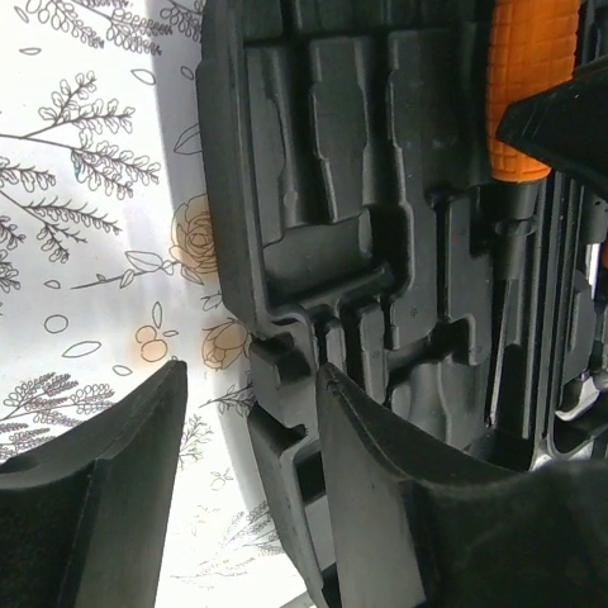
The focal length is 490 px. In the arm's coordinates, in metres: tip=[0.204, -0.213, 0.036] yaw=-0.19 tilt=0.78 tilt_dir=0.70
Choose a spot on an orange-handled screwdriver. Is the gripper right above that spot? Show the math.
Orange-handled screwdriver: at (532, 38)
Spot straight below the gripper: (209, 345)
Gap right in the picture ≈ 0.094 m
Gap up in the picture ≈ 0.099 m
Picture right, in the arm's axes = (cos(yaw), sin(yaw)) = (cos(-0.19), sin(-0.19)) = (0.982, -0.189)
Picture up, in the arm's axes = (-sin(yaw), cos(yaw)) = (0.189, 0.982)
Move = gap right × picture right + gap up × picture up = 0.094 × (0.982, -0.189) + 0.099 × (0.189, 0.982) = (0.111, 0.079) m
New position = tip + move = (0.204, -0.213) + (0.111, 0.079) = (0.315, -0.134) m
Length of the move = √(0.111² + 0.079²) = 0.136 m
Lined up (within 0.02 m)? 0.136 ≥ 0.02, so no
